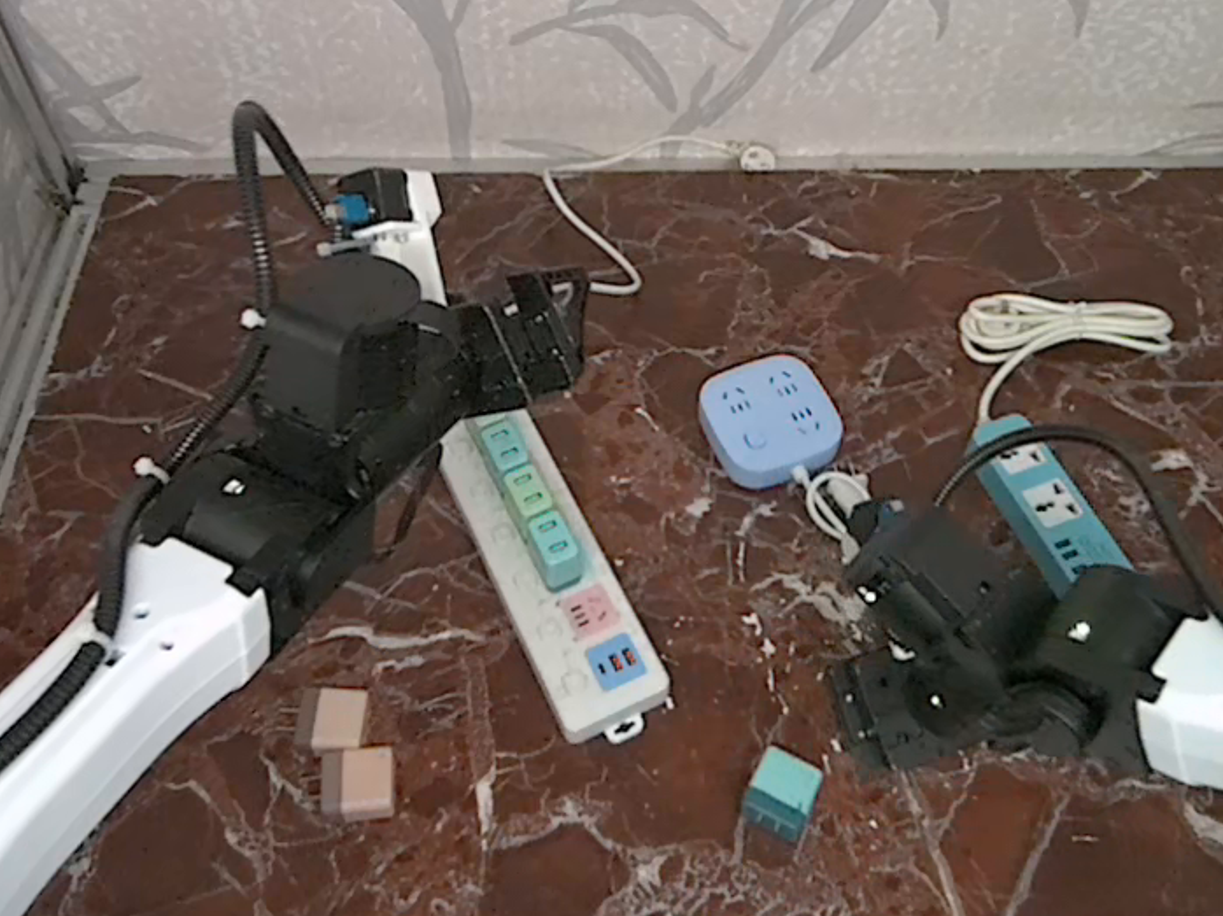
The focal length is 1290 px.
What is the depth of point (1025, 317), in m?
1.107
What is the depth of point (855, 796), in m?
0.873
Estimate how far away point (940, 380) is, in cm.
109.5
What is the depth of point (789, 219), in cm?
121.7
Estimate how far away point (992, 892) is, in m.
0.834
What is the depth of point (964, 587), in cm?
64.0
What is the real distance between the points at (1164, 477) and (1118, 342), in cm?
12.5
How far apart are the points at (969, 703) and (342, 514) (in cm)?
33.5
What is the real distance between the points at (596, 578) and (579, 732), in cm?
11.1
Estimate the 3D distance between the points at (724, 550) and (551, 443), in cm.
16.0
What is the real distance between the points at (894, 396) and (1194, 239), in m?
0.351
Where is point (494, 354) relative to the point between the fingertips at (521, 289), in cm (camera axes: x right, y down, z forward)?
-0.6, 3.4, -10.1
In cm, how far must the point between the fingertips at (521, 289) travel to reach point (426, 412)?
15.1
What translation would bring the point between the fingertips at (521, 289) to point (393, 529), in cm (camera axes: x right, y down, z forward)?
-6.2, 13.0, -9.2
